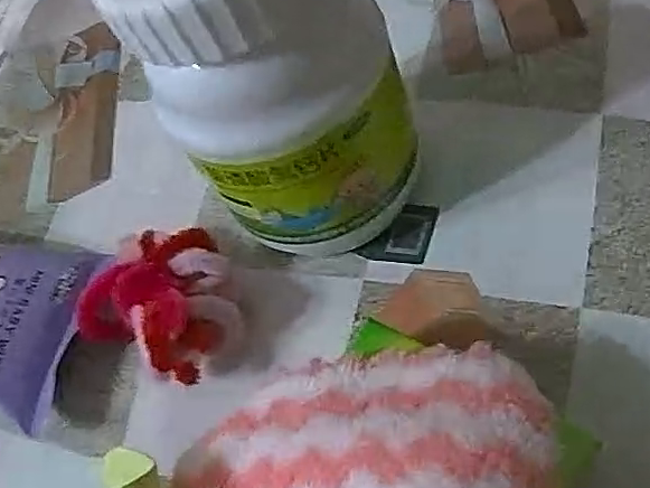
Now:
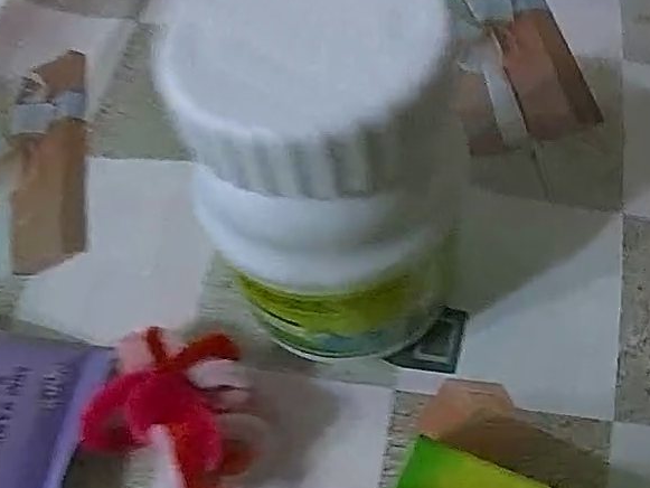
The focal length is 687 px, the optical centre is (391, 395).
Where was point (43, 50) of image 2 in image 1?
[84, 18]
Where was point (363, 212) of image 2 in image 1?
[261, 76]
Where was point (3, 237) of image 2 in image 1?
[42, 172]
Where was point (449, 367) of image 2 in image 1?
[417, 259]
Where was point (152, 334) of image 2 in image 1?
[146, 236]
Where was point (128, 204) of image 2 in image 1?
[146, 137]
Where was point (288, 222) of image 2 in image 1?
[200, 91]
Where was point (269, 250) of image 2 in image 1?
[196, 123]
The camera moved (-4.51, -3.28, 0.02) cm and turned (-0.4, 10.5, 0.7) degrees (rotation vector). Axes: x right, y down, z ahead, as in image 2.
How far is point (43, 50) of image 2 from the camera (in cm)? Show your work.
In image 1: (84, 18)
Lens distortion: too large to triangulate
Depth by eye ≈ 22.1 cm
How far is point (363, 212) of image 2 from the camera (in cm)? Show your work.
In image 1: (261, 76)
Lens distortion: too large to triangulate
Depth by eye ≈ 11.9 cm
